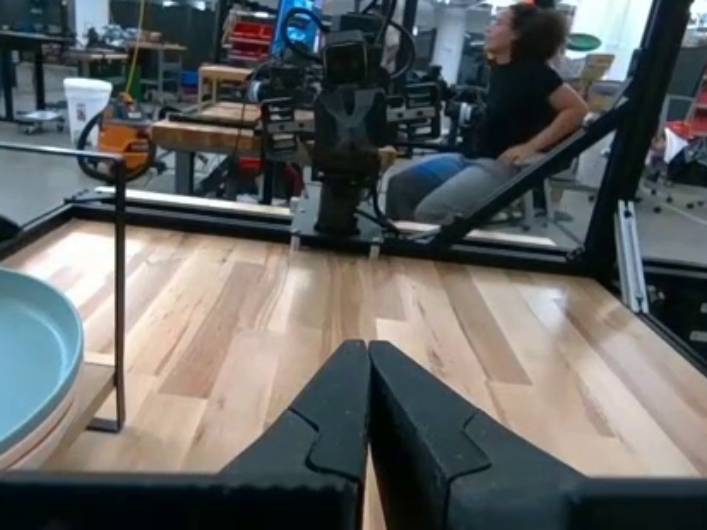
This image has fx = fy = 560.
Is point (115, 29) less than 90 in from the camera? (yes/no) no
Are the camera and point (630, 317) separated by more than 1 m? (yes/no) no
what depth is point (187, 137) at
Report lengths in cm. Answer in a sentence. In this image, the depth of point (187, 137) is roughly 175 cm.
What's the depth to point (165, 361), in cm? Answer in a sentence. In this image, the depth of point (165, 361) is roughly 44 cm.
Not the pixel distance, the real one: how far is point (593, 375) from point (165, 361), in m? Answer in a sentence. Point (593, 375) and point (165, 361) sit about 0.38 m from each other.
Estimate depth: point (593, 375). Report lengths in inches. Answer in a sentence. Point (593, 375) lies at roughly 20 in from the camera.
